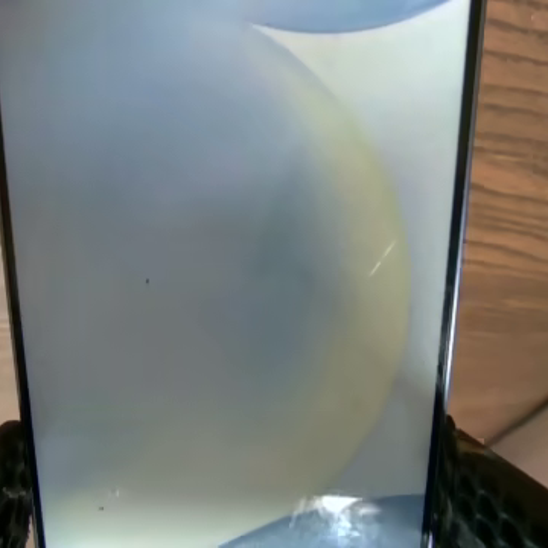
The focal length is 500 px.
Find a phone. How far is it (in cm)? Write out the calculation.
Pixel: (232, 134)
Opposite edges: (6, 274), (458, 274)
Span in the image = 458 - 6 = 452 px
Actual span ≈ 7.4 cm
Depth = focal length × actual span / span in the image = 500 × 7.4 / 452 = 8.2 cm
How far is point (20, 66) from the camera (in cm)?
7.1
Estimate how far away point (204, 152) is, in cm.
7.5
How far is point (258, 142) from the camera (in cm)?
7.5
